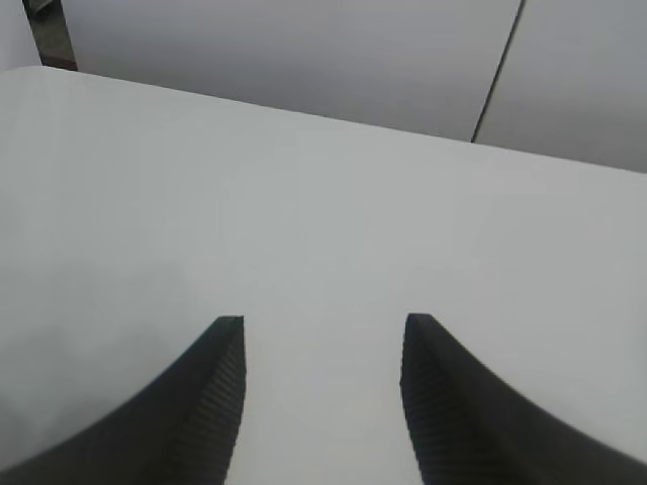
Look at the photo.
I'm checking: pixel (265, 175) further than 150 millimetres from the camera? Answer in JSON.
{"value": true}
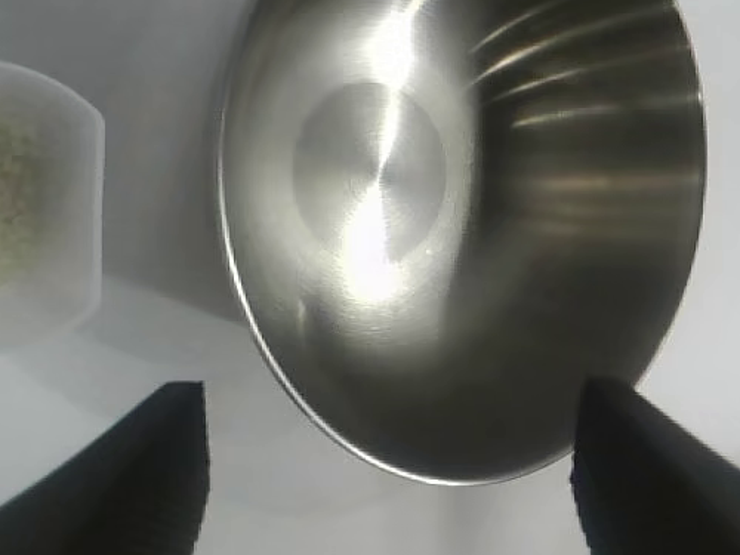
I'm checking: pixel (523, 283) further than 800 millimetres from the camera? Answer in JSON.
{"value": false}
